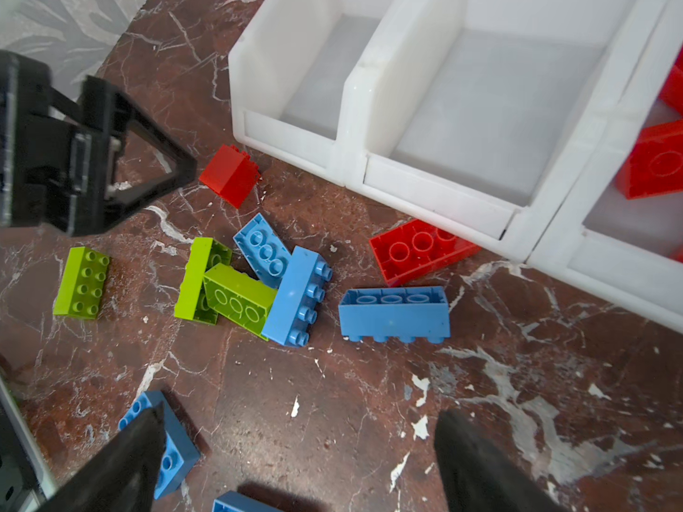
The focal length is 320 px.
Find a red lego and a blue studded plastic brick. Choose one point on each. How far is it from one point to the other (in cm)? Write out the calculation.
Red lego: at (415, 249), depth ≈ 21.3 cm
Blue studded plastic brick: at (380, 314), depth ≈ 19.4 cm
Difference across the image ≈ 4.6 cm
Depth difference = 21.3 − 19.4 = 1.9 cm
Distance = √(difference across the image² + depth difference²) = √(4.6² + 1.9²) = 5.0 cm
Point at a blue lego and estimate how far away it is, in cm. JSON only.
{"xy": [292, 314], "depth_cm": 21.7}
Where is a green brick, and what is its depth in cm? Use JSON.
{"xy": [210, 254], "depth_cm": 26.3}
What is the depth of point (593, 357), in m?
0.18
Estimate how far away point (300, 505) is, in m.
0.21
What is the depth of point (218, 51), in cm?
39.6
